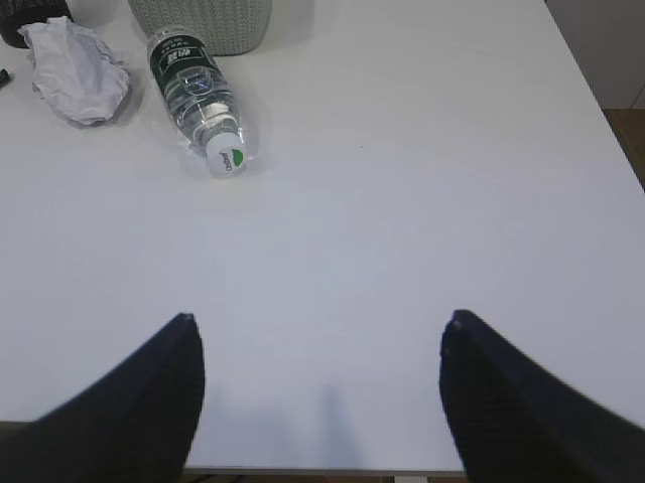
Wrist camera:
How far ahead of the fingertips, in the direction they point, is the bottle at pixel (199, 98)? 0.338 m
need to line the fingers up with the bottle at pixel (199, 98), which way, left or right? Left
